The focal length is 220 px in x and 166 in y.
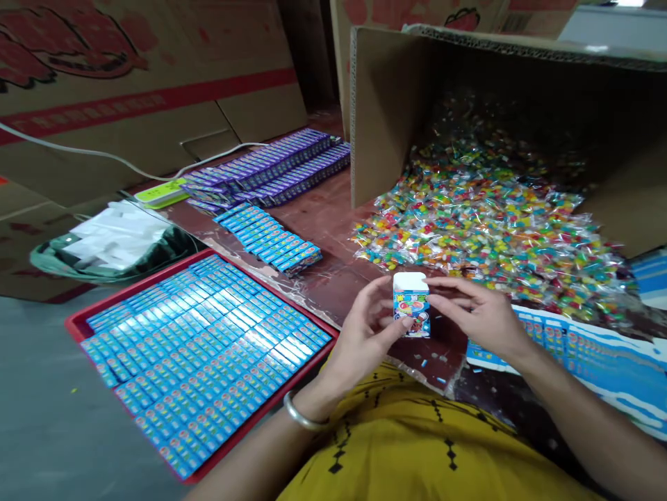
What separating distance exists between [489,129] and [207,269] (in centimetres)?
94.6

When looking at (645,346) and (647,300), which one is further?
(647,300)

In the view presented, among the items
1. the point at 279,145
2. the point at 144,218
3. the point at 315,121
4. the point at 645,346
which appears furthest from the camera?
the point at 144,218

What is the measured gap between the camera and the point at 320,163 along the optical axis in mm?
613

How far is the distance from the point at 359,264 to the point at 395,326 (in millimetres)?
200

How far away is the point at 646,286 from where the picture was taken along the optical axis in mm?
304

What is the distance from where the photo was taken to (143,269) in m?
0.934

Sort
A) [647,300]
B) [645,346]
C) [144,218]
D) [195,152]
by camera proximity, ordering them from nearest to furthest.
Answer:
[645,346] → [647,300] → [195,152] → [144,218]

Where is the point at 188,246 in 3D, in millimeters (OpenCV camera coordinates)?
(-563, -22, 1039)

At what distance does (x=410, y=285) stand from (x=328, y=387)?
17.1 cm

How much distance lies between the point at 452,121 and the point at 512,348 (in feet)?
2.217

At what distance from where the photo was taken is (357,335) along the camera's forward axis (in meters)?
0.248

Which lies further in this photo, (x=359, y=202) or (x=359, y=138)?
(x=359, y=202)

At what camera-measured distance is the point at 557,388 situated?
0.171 metres

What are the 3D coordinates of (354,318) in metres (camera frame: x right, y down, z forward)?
(0.029, 0.109, 0.265)

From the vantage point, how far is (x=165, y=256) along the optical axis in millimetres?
1004

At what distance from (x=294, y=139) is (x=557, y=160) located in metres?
0.659

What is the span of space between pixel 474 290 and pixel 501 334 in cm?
6.3

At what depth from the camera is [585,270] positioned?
1.004 ft

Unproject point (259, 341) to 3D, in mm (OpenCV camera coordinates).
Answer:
(-161, 280, 561)

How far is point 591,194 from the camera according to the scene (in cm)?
33.6

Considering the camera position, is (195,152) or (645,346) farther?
(195,152)

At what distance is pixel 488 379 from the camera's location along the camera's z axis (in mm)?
280
